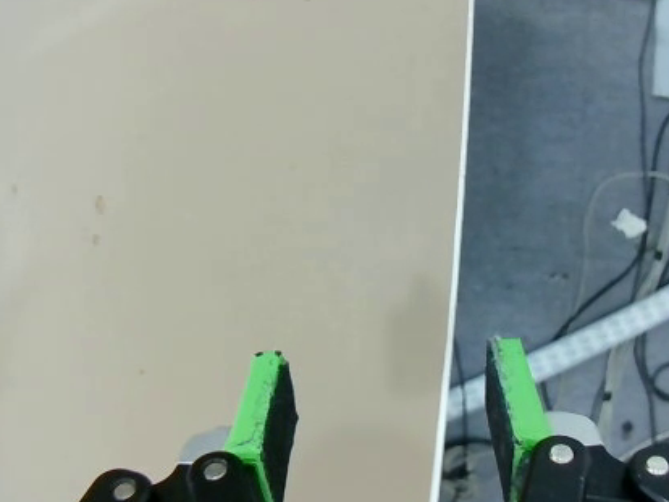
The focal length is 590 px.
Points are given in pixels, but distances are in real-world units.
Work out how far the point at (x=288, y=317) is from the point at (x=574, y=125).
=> 98.9 cm.
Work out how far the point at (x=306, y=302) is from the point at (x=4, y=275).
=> 22.5 cm.
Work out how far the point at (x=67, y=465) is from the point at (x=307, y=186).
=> 26.2 cm.
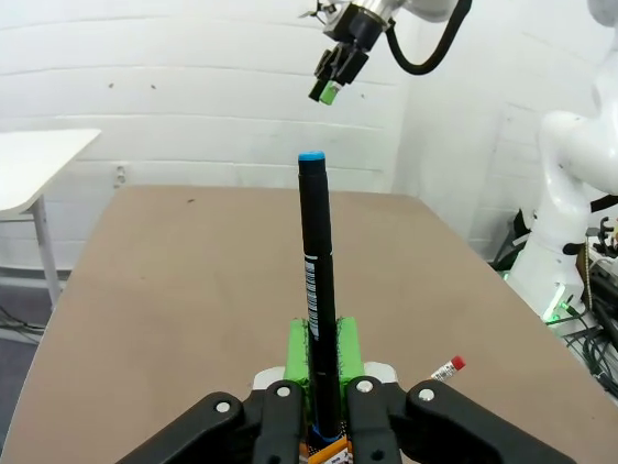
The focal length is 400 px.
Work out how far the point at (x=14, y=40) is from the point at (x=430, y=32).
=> 177.6 cm.
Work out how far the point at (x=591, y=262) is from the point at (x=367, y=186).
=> 114.4 cm.
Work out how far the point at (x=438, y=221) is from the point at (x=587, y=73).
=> 189.9 cm.
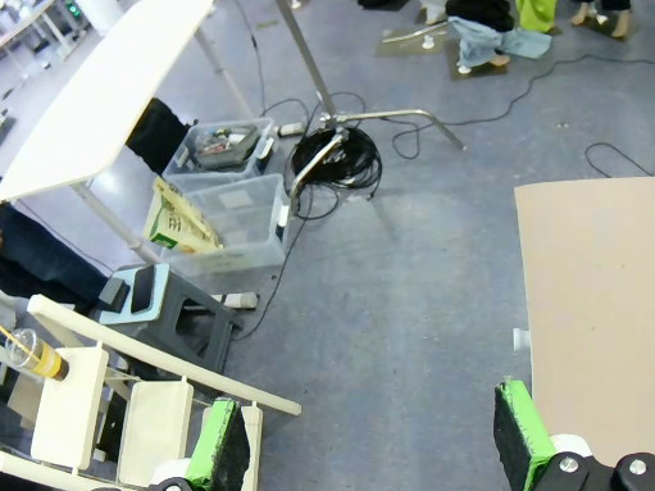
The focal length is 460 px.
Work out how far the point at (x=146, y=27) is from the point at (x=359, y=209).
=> 114.8 cm.
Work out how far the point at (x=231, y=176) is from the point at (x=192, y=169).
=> 34.5 cm.
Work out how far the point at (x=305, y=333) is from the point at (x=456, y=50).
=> 167.3 cm.
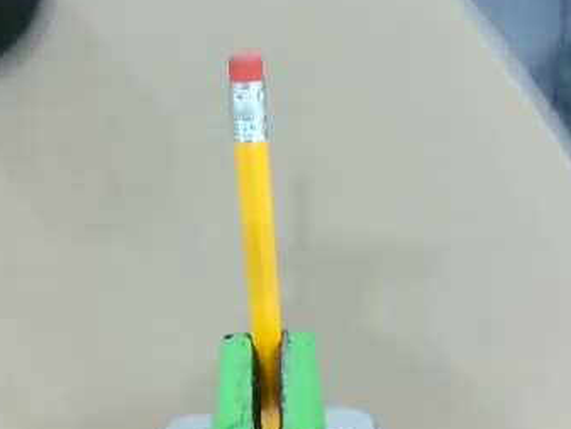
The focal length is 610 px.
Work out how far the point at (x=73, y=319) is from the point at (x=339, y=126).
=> 16.2 cm.
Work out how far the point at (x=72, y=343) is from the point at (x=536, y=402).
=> 23.6 cm.
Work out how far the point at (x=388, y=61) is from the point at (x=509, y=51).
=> 107.6 cm.
